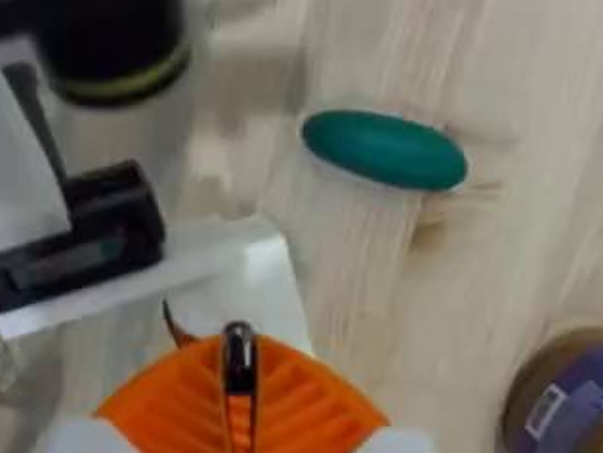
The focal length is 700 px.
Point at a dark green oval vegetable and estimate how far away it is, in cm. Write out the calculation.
Location: (382, 148)
Edges: (302, 128), (466, 169)
Span in pixels = sqrt((466 - 302)**2 + (169 - 128)**2) = 169 px
Physical span ~ 8.9 cm
Distance = focal length * physical span / span in pixels = 700 * 8.9 / 169 = 36.9 cm
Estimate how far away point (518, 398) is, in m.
0.44
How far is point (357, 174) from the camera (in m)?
0.37
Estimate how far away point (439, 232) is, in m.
0.41
